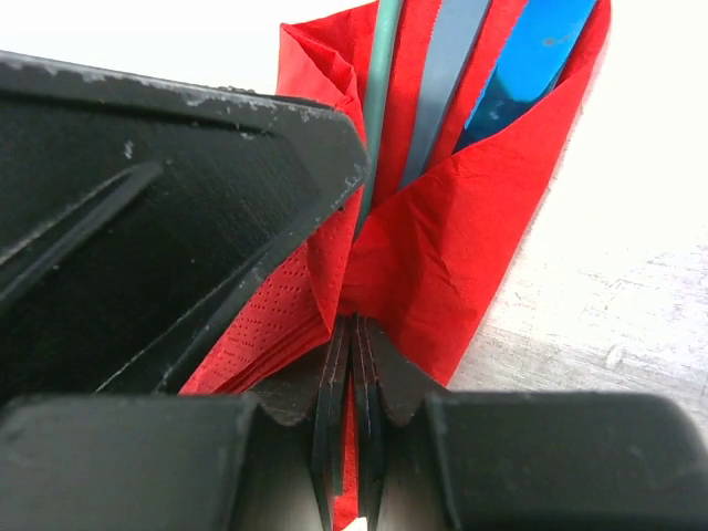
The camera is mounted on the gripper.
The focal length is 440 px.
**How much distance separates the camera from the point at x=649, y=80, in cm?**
11.0 centimeters

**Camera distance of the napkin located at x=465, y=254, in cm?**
13.1 centimeters

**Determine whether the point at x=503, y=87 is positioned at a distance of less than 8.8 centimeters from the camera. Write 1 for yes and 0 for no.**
0

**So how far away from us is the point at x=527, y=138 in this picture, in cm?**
12.0 centimeters

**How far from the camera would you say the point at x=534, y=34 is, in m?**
0.119 meters

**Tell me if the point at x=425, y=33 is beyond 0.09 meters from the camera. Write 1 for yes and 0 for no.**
1

